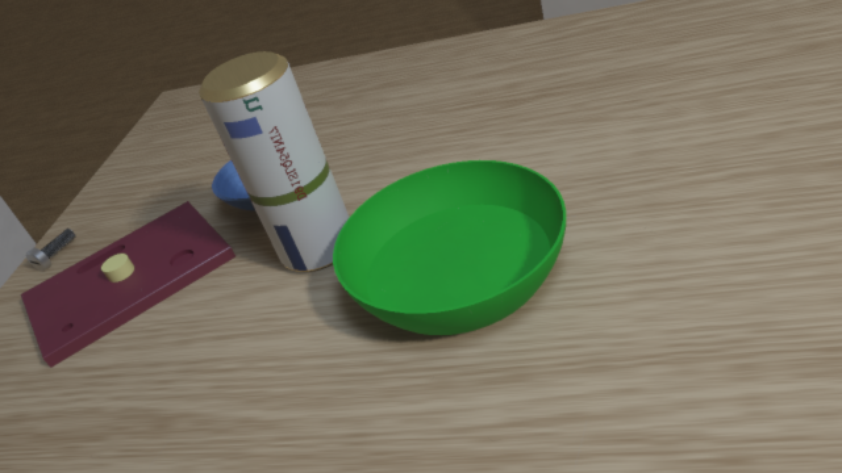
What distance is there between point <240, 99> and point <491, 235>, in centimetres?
16.7 cm

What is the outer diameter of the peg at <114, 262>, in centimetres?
1.9 cm

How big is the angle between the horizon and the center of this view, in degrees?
37°

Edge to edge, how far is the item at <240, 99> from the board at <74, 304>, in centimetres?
3.7 cm

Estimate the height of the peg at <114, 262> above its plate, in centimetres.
1.0 cm

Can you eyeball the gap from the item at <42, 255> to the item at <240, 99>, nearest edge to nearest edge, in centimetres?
19.5 cm

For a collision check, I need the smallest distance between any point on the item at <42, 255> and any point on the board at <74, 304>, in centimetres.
2.5 cm

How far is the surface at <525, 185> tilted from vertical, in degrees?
20°

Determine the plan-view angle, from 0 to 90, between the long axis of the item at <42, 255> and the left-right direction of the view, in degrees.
61°

